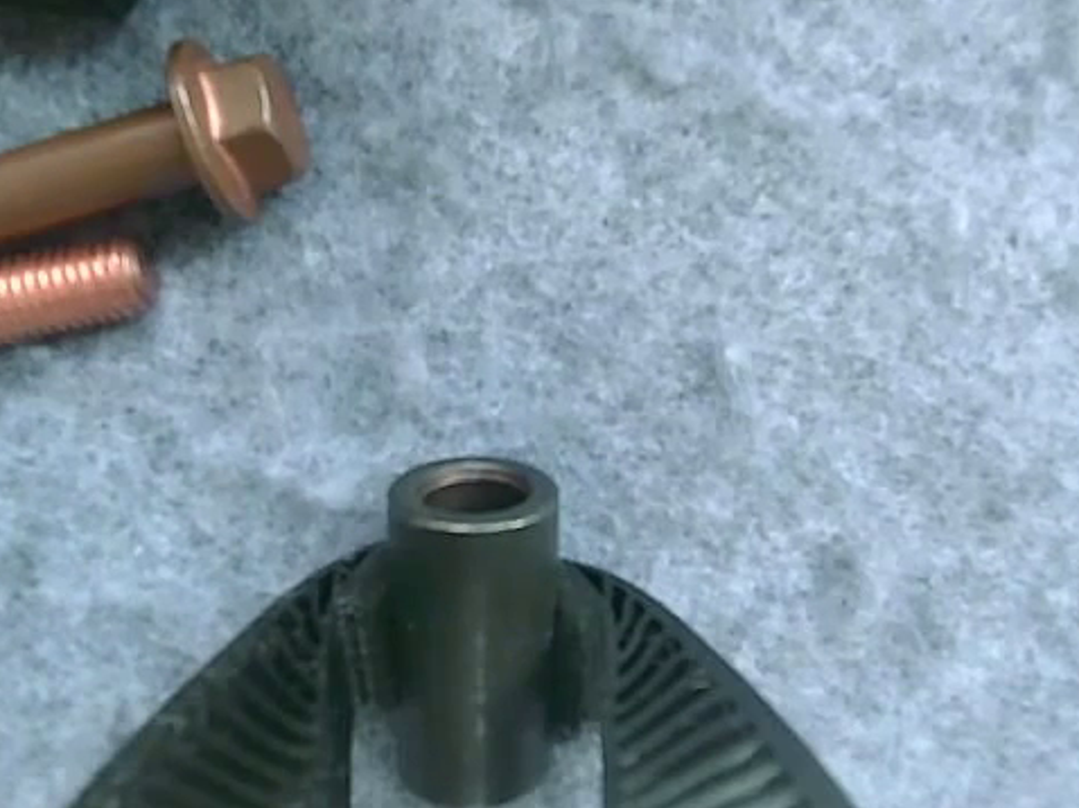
The true width of the black sleeve at 470,617 is 21 millimetres.
Tip to tip, the black sleeve at 470,617 measures about 37 millimetres.
From the lens, the black sleeve at 470,617 is about 105 millimetres away.
